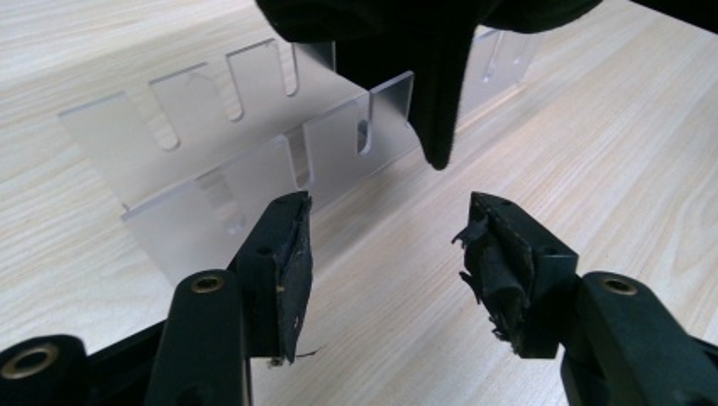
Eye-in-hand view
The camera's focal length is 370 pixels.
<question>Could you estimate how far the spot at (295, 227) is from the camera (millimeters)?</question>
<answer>87 mm</answer>
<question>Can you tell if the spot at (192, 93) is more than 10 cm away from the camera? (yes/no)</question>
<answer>yes</answer>
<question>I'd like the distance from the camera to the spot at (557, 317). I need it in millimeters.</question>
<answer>76 mm</answer>
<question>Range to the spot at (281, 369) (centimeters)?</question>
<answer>16.3 cm</answer>
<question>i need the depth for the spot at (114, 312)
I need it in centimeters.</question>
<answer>17.3 cm</answer>
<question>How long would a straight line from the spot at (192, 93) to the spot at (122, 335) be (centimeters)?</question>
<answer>11.8 cm</answer>
